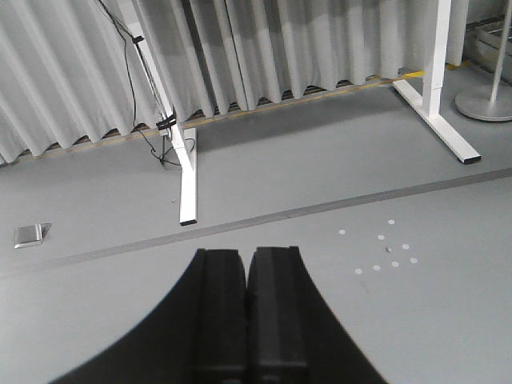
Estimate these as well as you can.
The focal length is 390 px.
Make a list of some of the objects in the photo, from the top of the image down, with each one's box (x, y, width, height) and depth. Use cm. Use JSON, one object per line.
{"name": "white metal stand", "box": [393, 0, 88, 164], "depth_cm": 163.7}
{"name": "white metal stand", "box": [118, 0, 80, 226], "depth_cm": 166.0}
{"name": "white metal stand", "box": [455, 0, 57, 122], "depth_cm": 164.3}
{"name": "gray curtain", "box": [0, 0, 468, 163], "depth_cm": 189.5}
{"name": "gray round metal base", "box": [455, 83, 57, 39], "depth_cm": 167.3}

